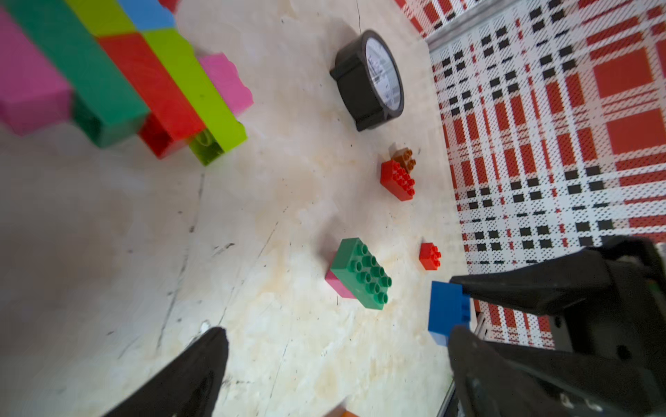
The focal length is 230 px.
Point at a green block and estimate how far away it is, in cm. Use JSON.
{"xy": [357, 270], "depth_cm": 20.0}
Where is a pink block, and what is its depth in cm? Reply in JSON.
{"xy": [220, 70], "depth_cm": 14.2}
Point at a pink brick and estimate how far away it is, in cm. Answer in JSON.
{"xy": [331, 278], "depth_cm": 22.0}
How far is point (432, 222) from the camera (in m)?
0.460
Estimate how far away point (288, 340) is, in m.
0.184
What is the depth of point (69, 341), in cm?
10.3
